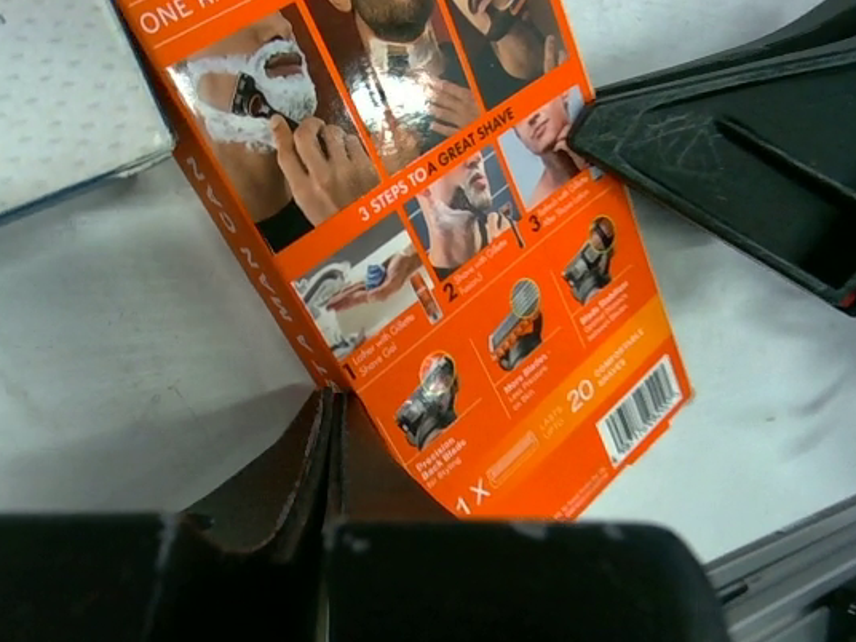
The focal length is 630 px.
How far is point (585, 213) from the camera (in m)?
0.168
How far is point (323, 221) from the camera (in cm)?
13.1
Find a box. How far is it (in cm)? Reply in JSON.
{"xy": [377, 95], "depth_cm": 13.3}
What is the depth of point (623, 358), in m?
0.182
